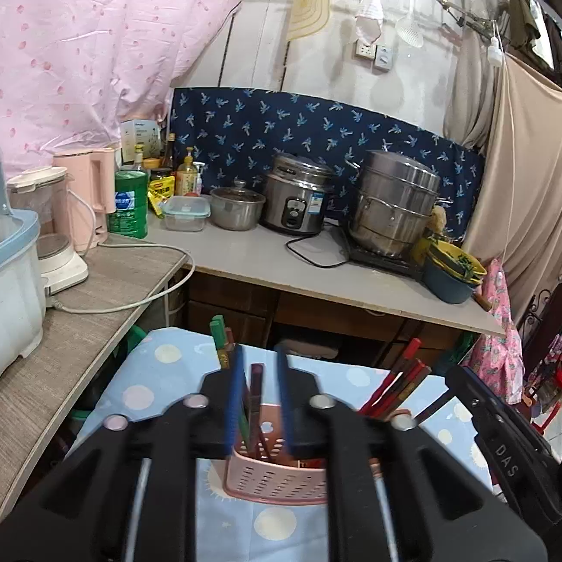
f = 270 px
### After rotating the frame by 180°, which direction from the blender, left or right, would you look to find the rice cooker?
left

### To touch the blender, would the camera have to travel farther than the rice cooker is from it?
no

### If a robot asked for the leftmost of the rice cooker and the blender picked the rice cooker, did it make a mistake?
yes

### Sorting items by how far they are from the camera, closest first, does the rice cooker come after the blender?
yes

